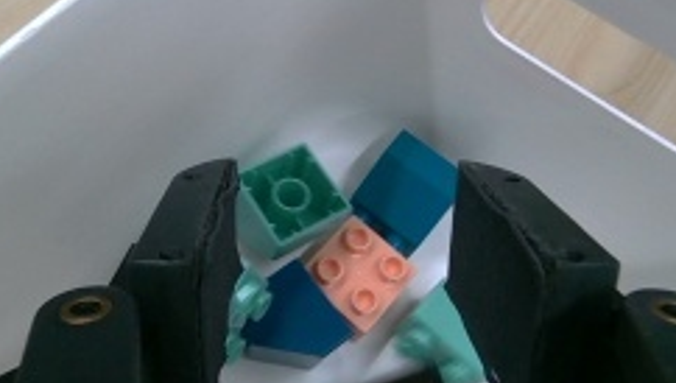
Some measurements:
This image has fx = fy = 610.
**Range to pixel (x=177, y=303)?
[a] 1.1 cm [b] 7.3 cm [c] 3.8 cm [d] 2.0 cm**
b

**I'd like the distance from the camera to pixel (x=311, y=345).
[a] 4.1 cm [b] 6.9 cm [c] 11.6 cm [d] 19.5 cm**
d

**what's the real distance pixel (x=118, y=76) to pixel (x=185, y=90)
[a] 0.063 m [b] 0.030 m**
b

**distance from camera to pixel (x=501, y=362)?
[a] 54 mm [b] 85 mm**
b

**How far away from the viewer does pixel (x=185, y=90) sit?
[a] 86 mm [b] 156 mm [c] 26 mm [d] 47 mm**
b

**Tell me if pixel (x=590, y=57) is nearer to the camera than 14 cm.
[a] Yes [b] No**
b

